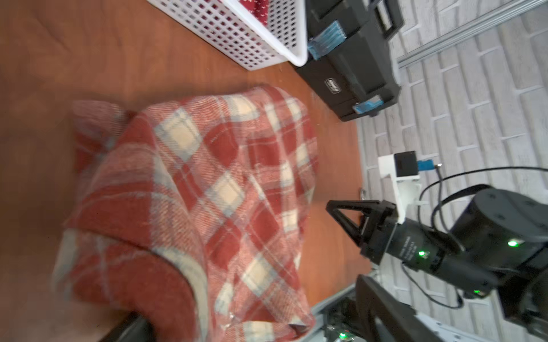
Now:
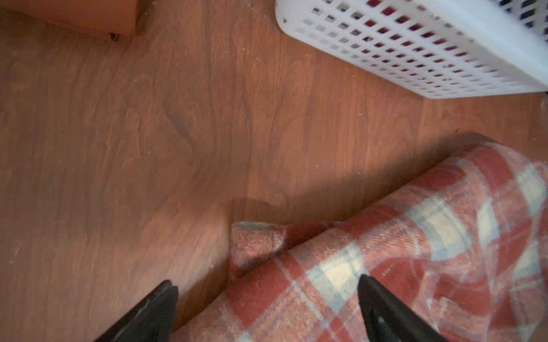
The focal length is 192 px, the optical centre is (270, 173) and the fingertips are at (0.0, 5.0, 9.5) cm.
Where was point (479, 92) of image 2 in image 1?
[265, 62]
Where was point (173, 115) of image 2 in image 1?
[44, 22]
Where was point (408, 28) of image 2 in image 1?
[212, 6]
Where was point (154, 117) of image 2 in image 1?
[23, 17]
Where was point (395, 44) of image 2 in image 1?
[211, 18]
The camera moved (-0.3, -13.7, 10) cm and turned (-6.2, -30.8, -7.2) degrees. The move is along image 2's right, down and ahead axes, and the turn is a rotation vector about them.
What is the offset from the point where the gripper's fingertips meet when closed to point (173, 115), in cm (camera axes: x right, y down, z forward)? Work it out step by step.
Same point in image 1: (44, 22)
Lens distortion: small, but non-square pixels can throw off triangulation
Depth ≈ 14.5 cm
Right of the camera ≈ -7.4 cm
Down from the camera ≈ -4.1 cm
From the fingertips = (right, down, depth) - fingertips = (-7.4, -4.1, 14.5) - (0.0, 5.0, 9.5) = (-7.4, -9.1, 5.0) cm
Between the fingers? no
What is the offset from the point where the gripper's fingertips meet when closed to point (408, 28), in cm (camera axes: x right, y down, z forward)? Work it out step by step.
Same point in image 1: (212, 6)
Lens distortion: small
Corrected for the turn = (212, 6) rotated by (6.2, 30.8, 7.2) degrees = (343, -37)
Parallax in x = 343 - 408 = -65 px
Pixels from centre = 343 - 270 = 73 px
Depth = (focal length * move right - pixels from centre * move ahead) / parallax = (192 * (-0.3) - 73 * 10) / (-65) = (-57.6 - 730) / (-65) = -787.6 / (-65) = 12.1 cm
Right of the camera ≈ 8.7 cm
Down from the camera ≈ -8.6 cm
From the fingertips = (right, down, depth) - fingertips = (8.7, -8.6, 12.1) - (0.0, 5.0, 9.5) = (8.7, -13.6, 2.6) cm
Between the fingers? no
